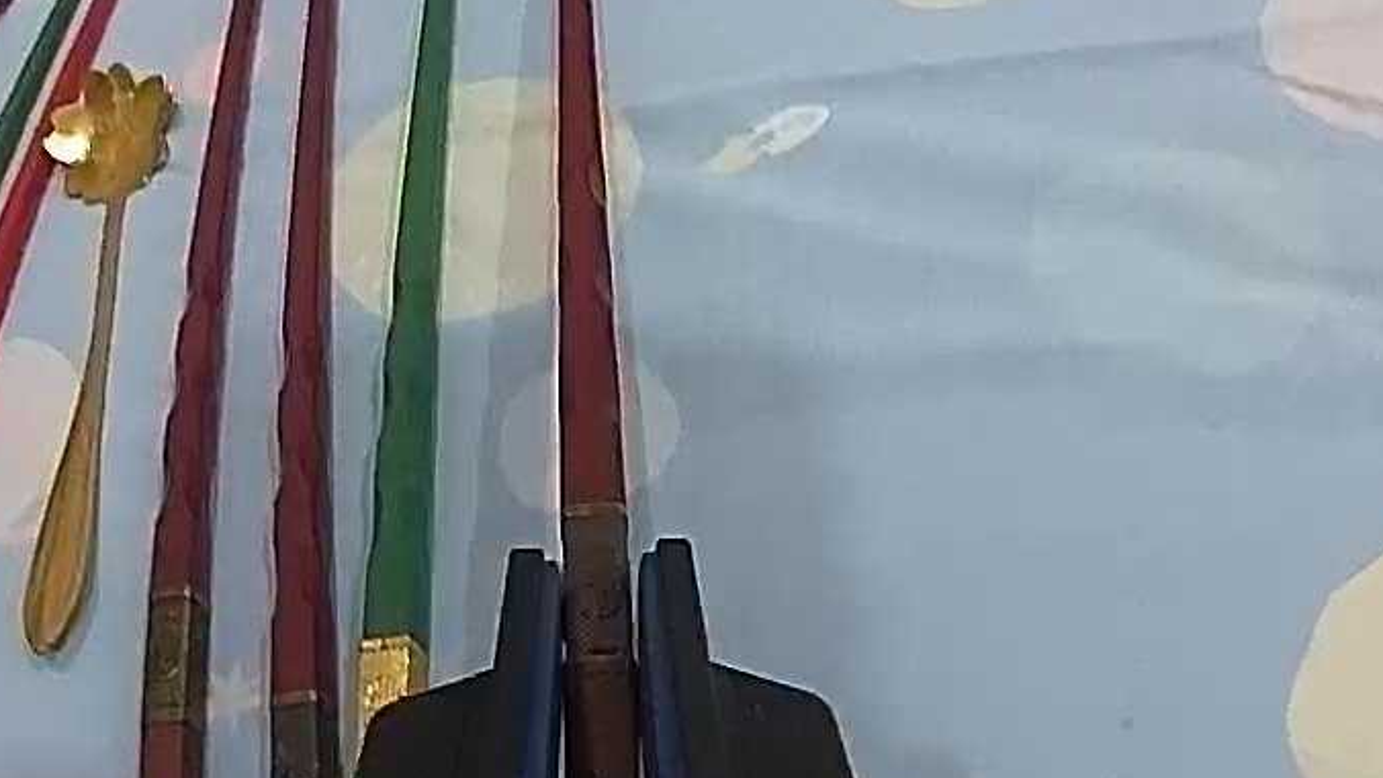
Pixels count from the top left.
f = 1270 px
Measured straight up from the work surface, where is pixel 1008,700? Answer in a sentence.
It's 0.0 centimetres up.
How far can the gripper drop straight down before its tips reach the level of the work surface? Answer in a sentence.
The tips are 2.1 centimetres up.
